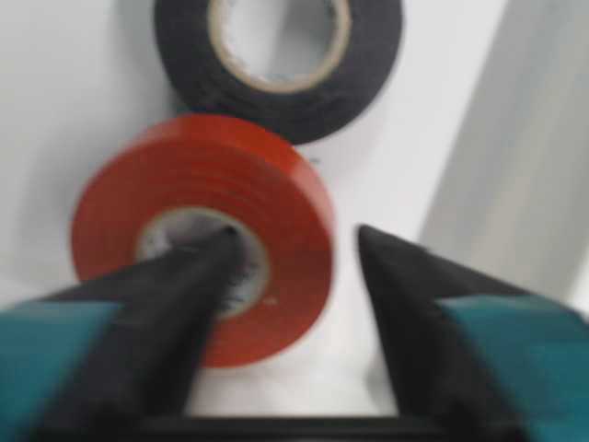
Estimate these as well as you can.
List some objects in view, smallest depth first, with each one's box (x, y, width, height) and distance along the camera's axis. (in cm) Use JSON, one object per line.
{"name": "red electrical tape roll", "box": [71, 115, 262, 251], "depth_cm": 14.2}
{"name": "black electrical tape roll", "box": [155, 0, 247, 144], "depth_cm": 15.9}

